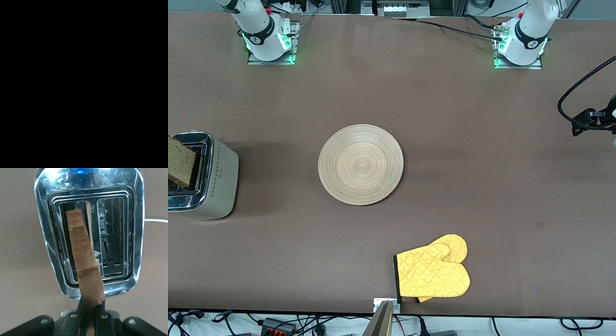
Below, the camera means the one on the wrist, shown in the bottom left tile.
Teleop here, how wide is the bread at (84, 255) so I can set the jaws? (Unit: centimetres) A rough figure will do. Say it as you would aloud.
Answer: Two centimetres
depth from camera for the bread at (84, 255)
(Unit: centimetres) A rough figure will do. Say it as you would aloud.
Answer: Sixteen centimetres
